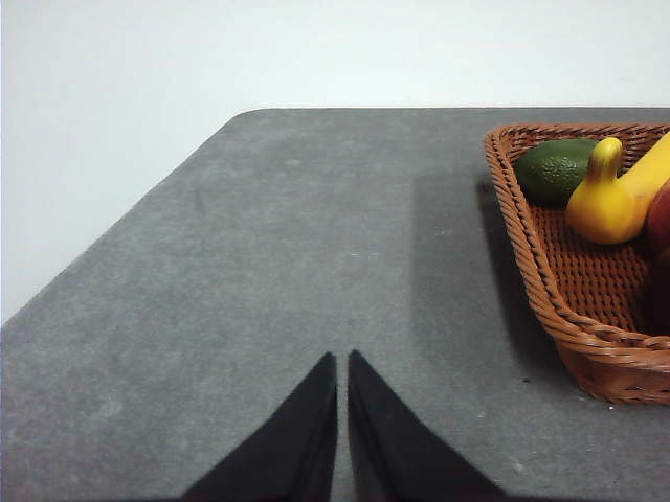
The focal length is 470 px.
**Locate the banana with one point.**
(613,200)

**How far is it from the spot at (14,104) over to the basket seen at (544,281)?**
About 849 mm

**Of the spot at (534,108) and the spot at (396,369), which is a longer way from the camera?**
The spot at (534,108)

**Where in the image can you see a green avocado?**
(556,168)

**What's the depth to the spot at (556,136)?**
About 426 mm

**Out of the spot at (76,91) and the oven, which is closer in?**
Not found

